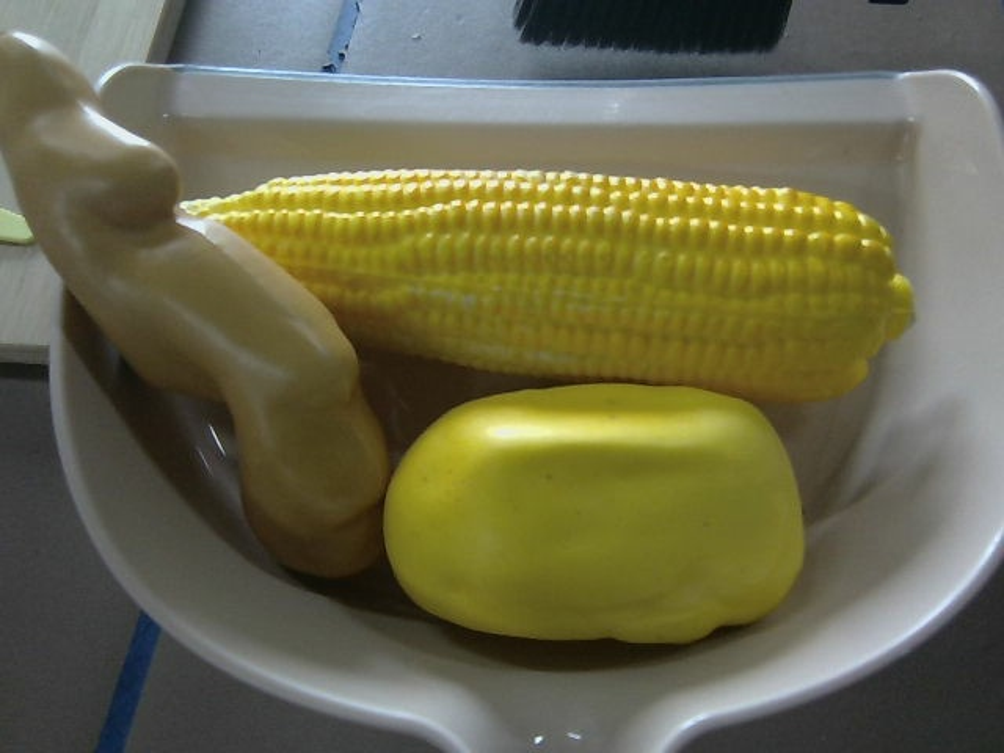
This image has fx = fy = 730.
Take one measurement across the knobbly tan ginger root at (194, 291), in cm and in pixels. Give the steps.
Physical span ≈ 3.6 cm
Endpoints: (120, 349), (252, 248)
Span in pixels = √((252 - 120)² + (349 - 248)²) = 166 px
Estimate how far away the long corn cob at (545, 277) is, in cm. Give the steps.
Physical span ≈ 4.6 cm
Endpoints: (538, 374), (554, 172)
Span in pixels = √((554 - 538)² + (374 - 172)²) = 203 px
Distance from the camera = focal length · physical span / span in pixels = 730 · 4.6 / 203 = 16.5 cm
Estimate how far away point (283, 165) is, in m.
0.233
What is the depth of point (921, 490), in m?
0.173
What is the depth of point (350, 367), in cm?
15.1
